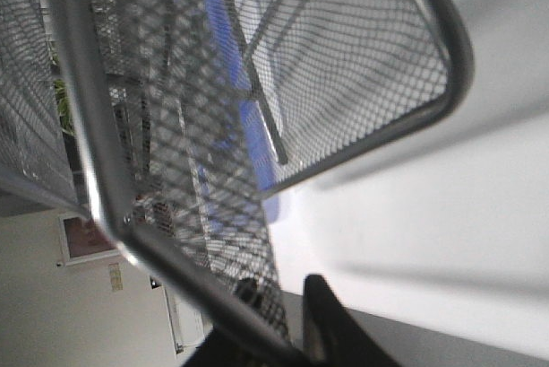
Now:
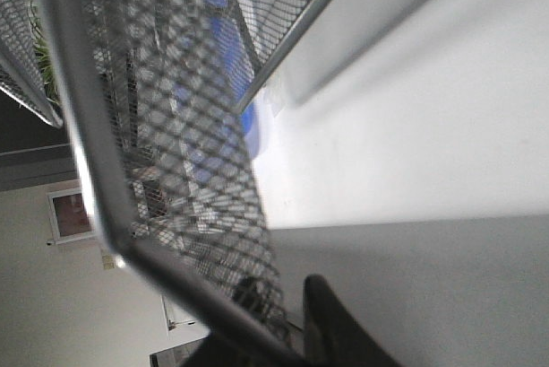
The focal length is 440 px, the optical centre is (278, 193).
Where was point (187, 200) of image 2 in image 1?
moved
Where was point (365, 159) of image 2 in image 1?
[394, 263]
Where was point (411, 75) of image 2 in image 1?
[445, 203]
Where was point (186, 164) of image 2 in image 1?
moved
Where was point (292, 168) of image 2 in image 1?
[314, 245]
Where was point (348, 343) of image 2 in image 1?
on the gripper
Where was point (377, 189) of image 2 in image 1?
[406, 294]
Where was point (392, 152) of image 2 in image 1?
[424, 266]
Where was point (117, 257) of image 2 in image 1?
on the gripper
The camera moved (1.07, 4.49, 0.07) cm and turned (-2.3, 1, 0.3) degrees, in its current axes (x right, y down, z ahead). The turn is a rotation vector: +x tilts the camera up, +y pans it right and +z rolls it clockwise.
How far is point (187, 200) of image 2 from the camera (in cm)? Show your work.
Match in image 1: it moved, so can't triangulate
Depth by eye ≈ 7.8 cm
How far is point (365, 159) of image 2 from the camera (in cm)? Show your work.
Match in image 1: (394, 263)
Lens distortion: small
With the camera's turn undone = (394, 263) rotated by (2.3, -1, -0.3) degrees = (386, 244)
Disparity in y = 244 − 159 = 85 px
Pixels from centre = 244 − 193 = 51 px
Depth = (focal length × move down − pixels from centre × move ahead) / disparity = (440 × 4.49 − 51 × 0.07) / 85 = (1975.6 − 3.57) / 85 = 1972.03 / 85 = 23.2 cm
